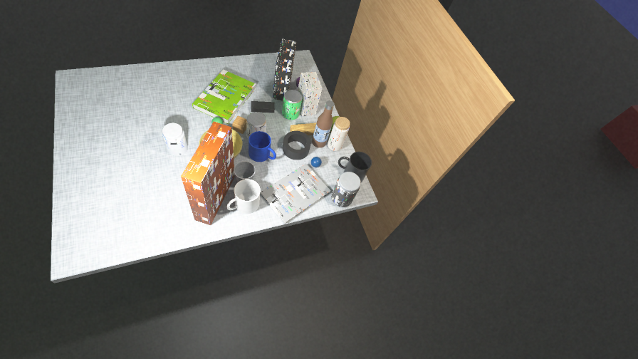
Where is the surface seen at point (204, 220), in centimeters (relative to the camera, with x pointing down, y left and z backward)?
(13.6, 38.3, -115.0)

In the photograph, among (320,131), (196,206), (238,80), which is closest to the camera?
(196,206)

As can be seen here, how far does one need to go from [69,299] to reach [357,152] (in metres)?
1.495

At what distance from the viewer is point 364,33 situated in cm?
161.1

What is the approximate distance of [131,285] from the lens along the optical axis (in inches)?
66.27

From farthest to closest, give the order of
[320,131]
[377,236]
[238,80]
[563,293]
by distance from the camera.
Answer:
1. [563,293]
2. [377,236]
3. [238,80]
4. [320,131]

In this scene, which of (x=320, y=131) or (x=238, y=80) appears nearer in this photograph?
(x=320, y=131)

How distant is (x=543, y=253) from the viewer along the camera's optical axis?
2.195 m

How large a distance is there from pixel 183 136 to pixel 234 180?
0.777 ft

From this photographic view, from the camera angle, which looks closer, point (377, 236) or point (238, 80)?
point (238, 80)

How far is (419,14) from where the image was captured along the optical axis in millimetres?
1231

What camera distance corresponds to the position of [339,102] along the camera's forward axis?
2.041 m

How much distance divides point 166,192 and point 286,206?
0.420 metres

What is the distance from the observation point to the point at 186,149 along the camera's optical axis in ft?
4.235

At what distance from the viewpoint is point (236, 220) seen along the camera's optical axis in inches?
47.20

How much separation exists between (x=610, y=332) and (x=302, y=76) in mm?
2269

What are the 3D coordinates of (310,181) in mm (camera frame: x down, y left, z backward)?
(9, 34, -1314)

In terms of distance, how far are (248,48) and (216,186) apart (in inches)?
75.88

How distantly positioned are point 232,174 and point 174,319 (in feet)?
2.893

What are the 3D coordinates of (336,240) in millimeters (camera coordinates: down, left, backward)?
(352, -101, -1994)

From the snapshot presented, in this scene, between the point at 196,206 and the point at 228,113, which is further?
the point at 228,113

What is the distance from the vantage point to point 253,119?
4.258 feet

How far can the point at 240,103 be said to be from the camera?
1.434 metres
